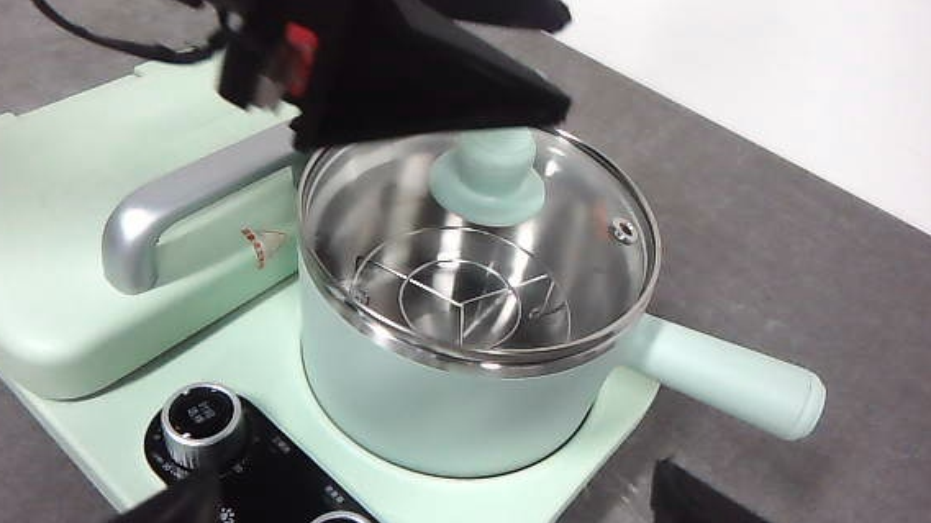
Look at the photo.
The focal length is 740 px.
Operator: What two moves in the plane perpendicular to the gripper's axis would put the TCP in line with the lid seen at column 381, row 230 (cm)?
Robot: Move 2.7 centimetres to the left and 2.2 centimetres down.
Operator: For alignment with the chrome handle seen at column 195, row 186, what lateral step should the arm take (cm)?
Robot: Should be 10.9 centimetres to the left.
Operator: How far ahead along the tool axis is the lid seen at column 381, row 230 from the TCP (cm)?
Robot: It's 24.9 centimetres.
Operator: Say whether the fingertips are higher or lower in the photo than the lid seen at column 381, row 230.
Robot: The fingertips are lower in the photo.
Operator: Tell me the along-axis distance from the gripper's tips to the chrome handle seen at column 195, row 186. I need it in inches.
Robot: About 9.0 inches.
